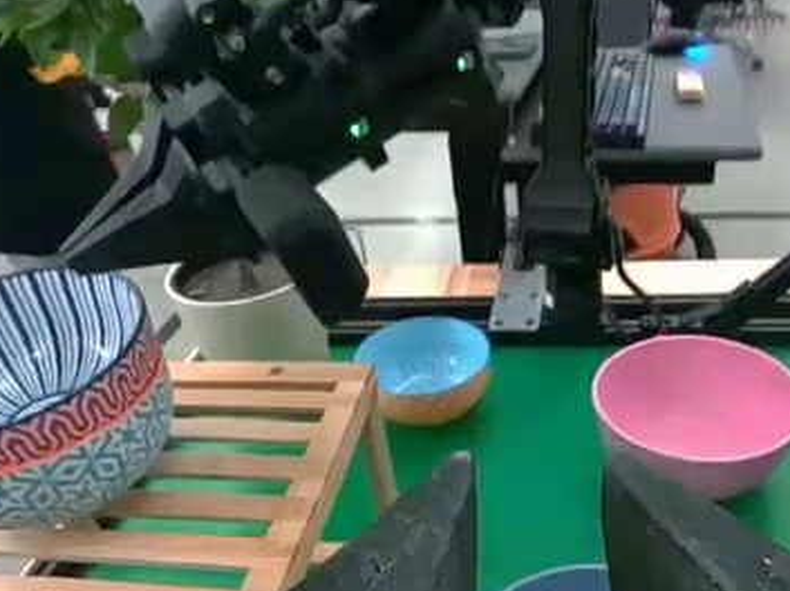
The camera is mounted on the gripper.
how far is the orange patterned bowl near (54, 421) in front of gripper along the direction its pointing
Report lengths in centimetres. 16.4
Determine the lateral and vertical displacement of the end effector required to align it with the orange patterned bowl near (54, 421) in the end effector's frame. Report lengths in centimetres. left by 17.8, down by 6.7
